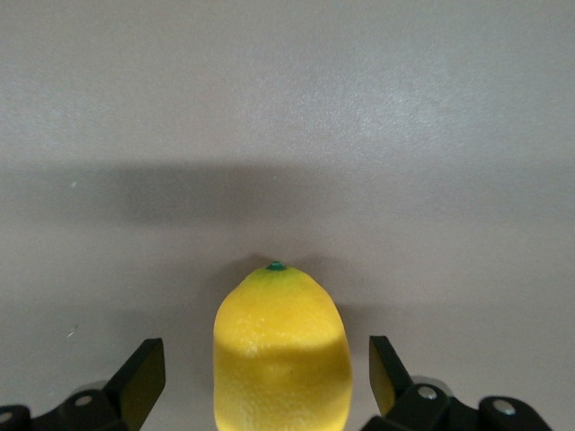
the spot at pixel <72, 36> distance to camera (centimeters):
16.2
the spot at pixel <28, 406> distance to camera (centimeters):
19.7
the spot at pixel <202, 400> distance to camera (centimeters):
19.6
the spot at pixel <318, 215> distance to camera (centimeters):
17.6
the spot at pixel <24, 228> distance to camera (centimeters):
17.8
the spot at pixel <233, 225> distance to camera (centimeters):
17.7
